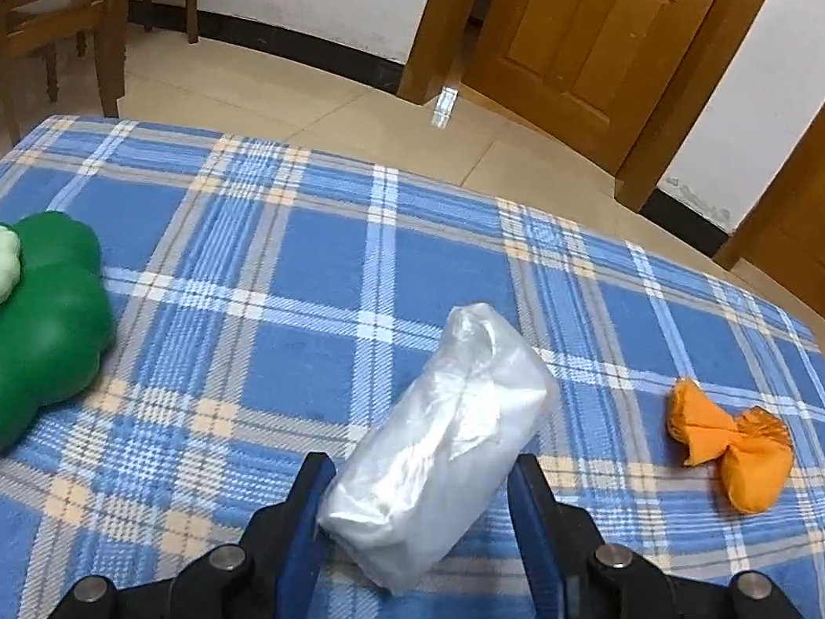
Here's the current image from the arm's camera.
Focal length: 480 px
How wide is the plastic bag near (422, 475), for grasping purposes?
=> 2.9 centimeters
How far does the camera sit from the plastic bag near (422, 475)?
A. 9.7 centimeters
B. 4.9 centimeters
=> A. 9.7 centimeters
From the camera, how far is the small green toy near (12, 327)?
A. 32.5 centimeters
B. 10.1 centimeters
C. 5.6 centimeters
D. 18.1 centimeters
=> B. 10.1 centimeters
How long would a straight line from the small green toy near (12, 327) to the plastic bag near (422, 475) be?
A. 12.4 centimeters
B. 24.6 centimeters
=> A. 12.4 centimeters
